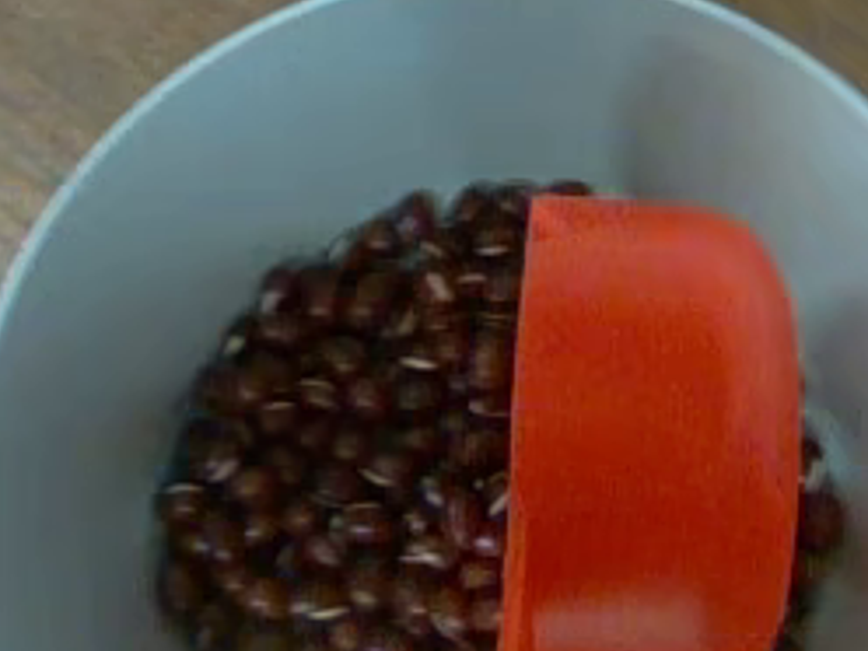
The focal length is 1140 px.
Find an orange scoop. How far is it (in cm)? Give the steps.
Position in the image: (652, 397)
Opposite edges: (511, 468), (797, 485)
Span in pixels = √((797 − 511)² + (485 − 468)²) = 287 px
Real span ≈ 2.8 cm
Distance = focal length × real span / span in pixels = 1140 × 2.8 / 287 = 11.1 cm
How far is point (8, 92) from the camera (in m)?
0.23
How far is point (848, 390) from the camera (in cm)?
16.0
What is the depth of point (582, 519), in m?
0.11
